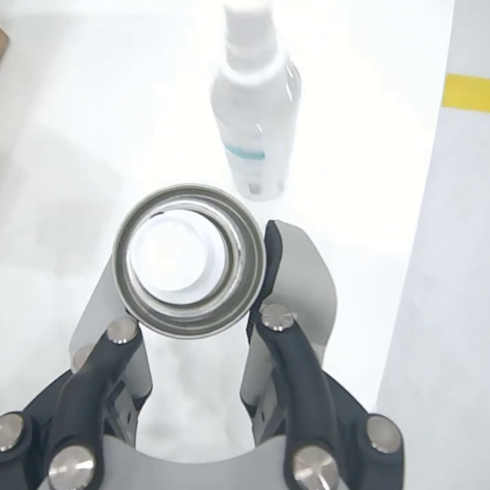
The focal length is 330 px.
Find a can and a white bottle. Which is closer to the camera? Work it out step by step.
Can: at (188, 262), depth ≈ 8.0 cm
White bottle: at (257, 113), depth ≈ 12.8 cm
Comparison: 8.0 < 12.8
Closer: can
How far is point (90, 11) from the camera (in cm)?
28.4
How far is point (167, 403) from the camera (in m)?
0.21
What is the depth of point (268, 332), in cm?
8.3
